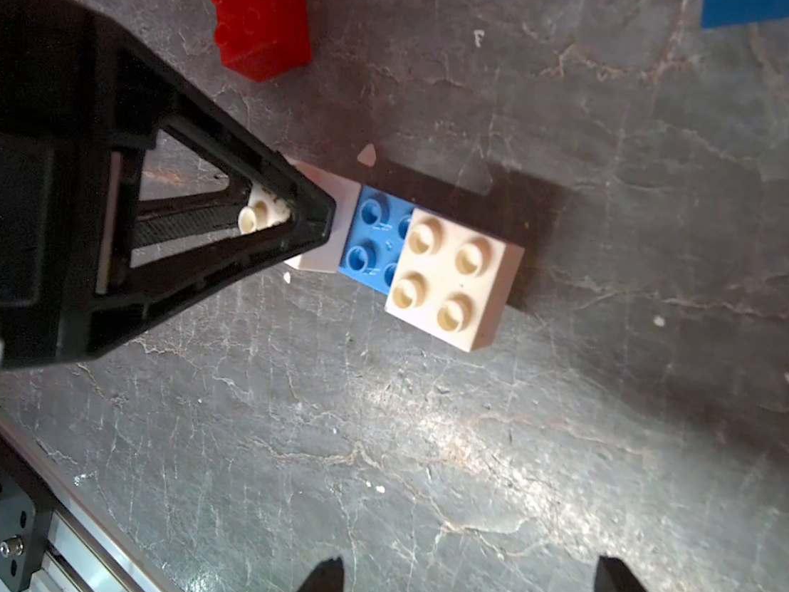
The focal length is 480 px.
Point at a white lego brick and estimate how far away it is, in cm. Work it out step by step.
Location: (453, 278)
Edge pixels: (431, 334), (471, 229)
Apparent size = sqrt((471 - 431)^2 + (334 - 229)^2) = 112 px
Physical size: about 3.1 cm
Distance from the camera = focal length * physical size / apparent size = 480 * 3.1 / 112 = 13.3 cm
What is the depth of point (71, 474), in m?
0.29
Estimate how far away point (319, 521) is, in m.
0.21
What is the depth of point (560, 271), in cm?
16.7
